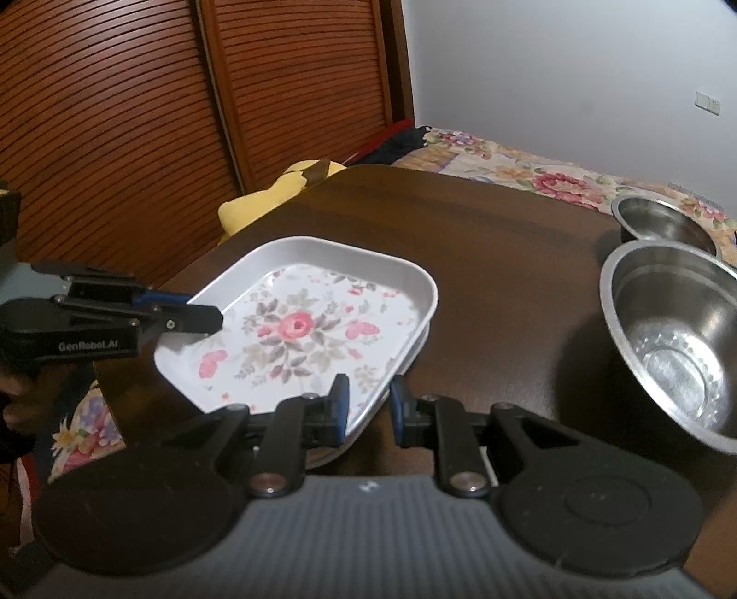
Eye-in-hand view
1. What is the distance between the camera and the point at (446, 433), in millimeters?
77 millimeters
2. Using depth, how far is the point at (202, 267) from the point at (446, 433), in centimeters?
36.5 centimeters
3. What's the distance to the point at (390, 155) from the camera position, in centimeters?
114.5 centimeters
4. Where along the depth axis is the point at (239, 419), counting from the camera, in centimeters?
8.3 centimeters
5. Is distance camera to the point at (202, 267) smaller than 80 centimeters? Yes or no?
Yes
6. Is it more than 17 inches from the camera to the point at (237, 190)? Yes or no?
Yes
